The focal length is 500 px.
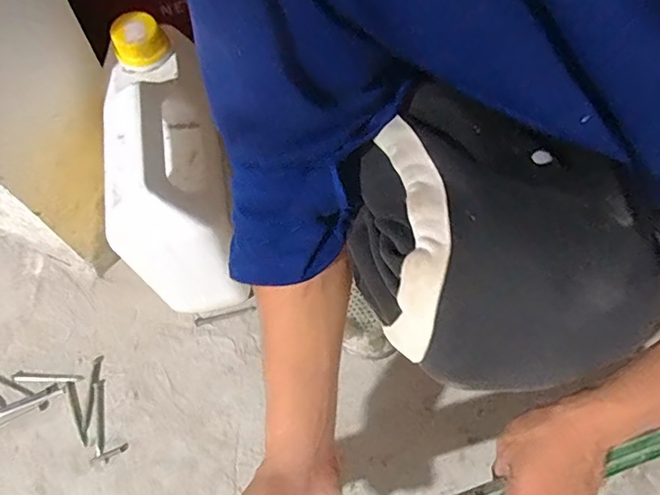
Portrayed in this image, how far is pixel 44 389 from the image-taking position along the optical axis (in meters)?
0.561

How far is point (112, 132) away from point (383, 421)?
40.5cm

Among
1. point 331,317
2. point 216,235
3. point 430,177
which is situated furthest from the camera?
point 216,235

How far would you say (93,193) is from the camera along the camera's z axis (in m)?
0.541

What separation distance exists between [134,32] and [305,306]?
274 millimetres

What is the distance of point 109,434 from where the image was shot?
1.789 ft

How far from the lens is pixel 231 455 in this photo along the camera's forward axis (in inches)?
21.33

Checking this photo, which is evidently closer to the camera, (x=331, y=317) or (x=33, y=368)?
(x=331, y=317)

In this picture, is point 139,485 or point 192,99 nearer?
point 192,99

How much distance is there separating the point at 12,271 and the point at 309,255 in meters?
0.470

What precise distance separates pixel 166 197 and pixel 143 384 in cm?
28.5

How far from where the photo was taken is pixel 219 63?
248mm

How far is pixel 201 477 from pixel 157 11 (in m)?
0.548

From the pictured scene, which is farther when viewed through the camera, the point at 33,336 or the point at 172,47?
the point at 33,336

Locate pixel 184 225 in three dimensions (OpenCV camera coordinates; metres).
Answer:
(-0.115, -0.017, 0.398)

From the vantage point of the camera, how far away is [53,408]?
55.4 centimetres

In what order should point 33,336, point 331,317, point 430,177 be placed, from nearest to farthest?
point 430,177 → point 331,317 → point 33,336

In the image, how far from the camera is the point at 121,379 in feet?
1.873

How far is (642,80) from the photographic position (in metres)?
0.213

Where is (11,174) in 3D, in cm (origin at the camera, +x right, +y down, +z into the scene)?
(-27.1, -6.2, 42.6)

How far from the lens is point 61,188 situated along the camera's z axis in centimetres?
49.1

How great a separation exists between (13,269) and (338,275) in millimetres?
475

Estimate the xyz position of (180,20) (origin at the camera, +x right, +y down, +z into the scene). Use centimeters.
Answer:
(-19.4, -29.5, 64.9)
